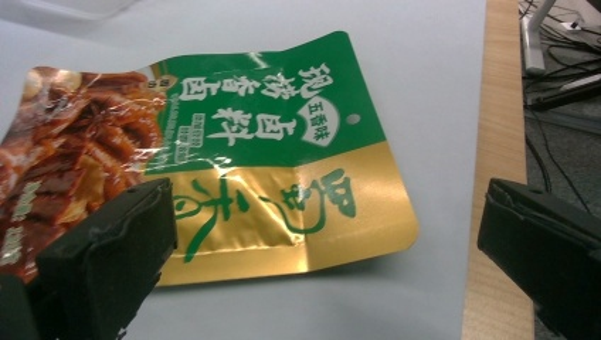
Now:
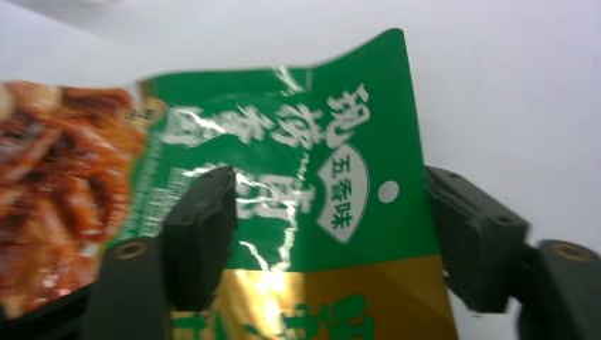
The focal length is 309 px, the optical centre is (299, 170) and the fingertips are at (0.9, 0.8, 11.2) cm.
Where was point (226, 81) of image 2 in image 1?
[221, 60]
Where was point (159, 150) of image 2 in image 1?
[177, 104]
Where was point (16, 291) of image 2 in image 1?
[76, 198]
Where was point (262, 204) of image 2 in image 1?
[259, 130]
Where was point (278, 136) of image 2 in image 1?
[265, 92]
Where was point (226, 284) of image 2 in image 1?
[241, 177]
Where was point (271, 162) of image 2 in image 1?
[262, 107]
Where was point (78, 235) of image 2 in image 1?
[123, 159]
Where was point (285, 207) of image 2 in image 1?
[276, 132]
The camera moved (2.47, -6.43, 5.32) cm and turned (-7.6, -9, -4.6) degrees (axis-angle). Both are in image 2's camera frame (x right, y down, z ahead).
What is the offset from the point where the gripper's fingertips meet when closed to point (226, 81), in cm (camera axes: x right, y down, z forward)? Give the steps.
Same point in image 1: (221, 60)
Lens distortion: small
With the camera's turn undone = (221, 60) rotated by (7.6, 9, 4.6) degrees = (279, 10)
Shift in y = 10 - 81 = -71 px
Pixels from centre = 10 - 170 = -160 px
Depth = (focal length * move down - pixels from centre * move ahead) / shift = (309 * (-6.43) - (-160) * 5.32) / (-71) = (-1986.87 - (-851.2)) / (-71) = -1135.67 / (-71) = 16.0 cm
Right of the camera = (x - centre x) * depth / focal length = (226 - 299) * 16.0 / 309 = -3.8 cm
Down from the camera = (y - centre y) * depth / focal length = (81 - 170) * 16.0 / 309 = -4.6 cm
From the fingertips = (right, down, depth) - fingertips = (-3.8, -4.6, 16.0) - (0.9, 0.8, 11.2) = (-4.7, -5.4, 4.8) cm
Would the fingertips close on that exact spot? no
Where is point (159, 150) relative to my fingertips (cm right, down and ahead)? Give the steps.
Same point in image 1: (177, 104)
Lens distortion: small
With the camera's turn undone = (177, 104) rotated by (7.6, 9, 4.6) degrees = (234, 56)
Shift in y = 56 - 150 = -94 px
Pixels from centre = 56 - 170 = -114 px
Depth = (focal length * move down - pixels from centre * move ahead) / shift = (309 * (-6.43) - (-114) * 5.32) / (-94) = (-1986.87 - (-606.48)) / (-94) = -1380.39 / (-94) = 14.7 cm
Right of the camera = (x - centre x) * depth / focal length = (159 - 299) * 14.7 / 309 = -6.7 cm
Down from the camera = (y - centre y) * depth / focal length = (150 - 170) * 14.7 / 309 = -1.0 cm
From the fingertips = (right, down, depth) - fingertips = (-6.7, -1.0, 14.7) - (0.9, 0.8, 11.2) = (-7.6, -1.8, 3.5) cm
Would the fingertips close on that exact spot? no
